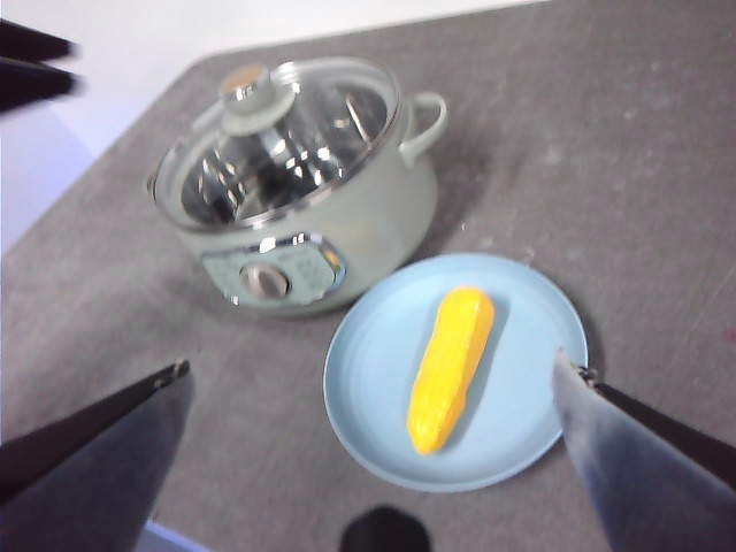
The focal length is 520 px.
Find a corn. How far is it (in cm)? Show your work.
Position in the image: (451, 368)
Edge pixels: (421, 454), (475, 287)
Size in the image = √((475 − 421)² + (454 − 287)²) = 176 px
True size ≈ 13.1 cm
Depth = focal length × true size / size in the image = 520 × 13.1 / 176 = 38.7 cm
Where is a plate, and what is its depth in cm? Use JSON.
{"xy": [518, 323], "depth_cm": 41.4}
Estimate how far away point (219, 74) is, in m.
0.973
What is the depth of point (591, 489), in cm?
11.5
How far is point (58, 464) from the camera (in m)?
0.080
